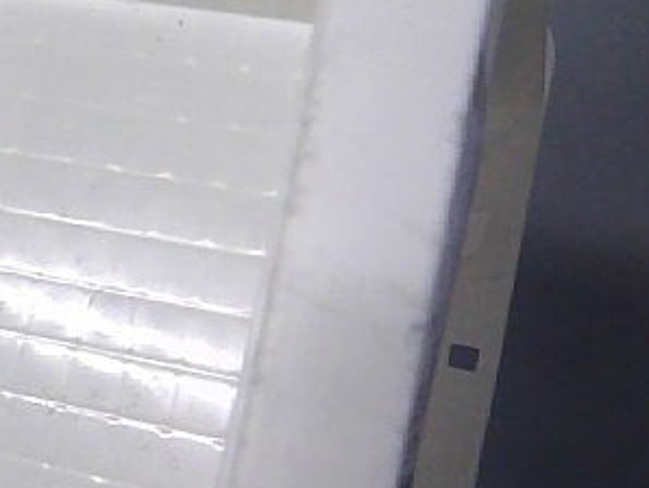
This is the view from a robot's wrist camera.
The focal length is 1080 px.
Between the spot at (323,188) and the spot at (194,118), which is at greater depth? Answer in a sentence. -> Out of the spot at (323,188) and the spot at (194,118), the one further from the camera is the spot at (194,118).
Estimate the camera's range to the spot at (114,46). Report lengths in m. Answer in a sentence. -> The distance between the camera and the spot at (114,46) comes out to 0.347 m.
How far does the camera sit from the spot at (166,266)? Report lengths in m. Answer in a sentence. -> The camera depth at the spot at (166,266) is 0.334 m.
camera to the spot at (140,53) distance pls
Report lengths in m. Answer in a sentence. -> In camera coordinates, the spot at (140,53) has a depth of 0.345 m.
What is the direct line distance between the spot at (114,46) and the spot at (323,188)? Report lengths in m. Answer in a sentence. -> In the real scene, the spot at (114,46) and the spot at (323,188) are separated by 0.272 m, point to point.
